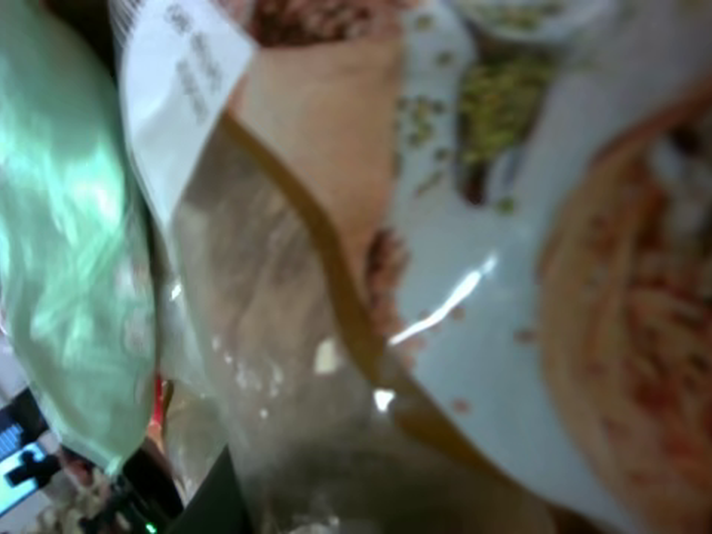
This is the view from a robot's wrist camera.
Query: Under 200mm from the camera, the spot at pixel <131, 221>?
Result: Yes
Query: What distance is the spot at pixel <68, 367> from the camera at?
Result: Around 116mm
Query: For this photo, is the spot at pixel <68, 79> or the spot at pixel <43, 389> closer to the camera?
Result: The spot at pixel <68, 79>
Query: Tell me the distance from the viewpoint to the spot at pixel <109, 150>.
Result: Around 94mm
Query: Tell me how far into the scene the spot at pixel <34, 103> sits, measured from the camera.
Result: Around 95mm
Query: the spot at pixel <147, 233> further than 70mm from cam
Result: Yes
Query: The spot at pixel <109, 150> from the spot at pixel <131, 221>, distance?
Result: Around 15mm
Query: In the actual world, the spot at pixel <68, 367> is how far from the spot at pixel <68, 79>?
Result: Around 69mm
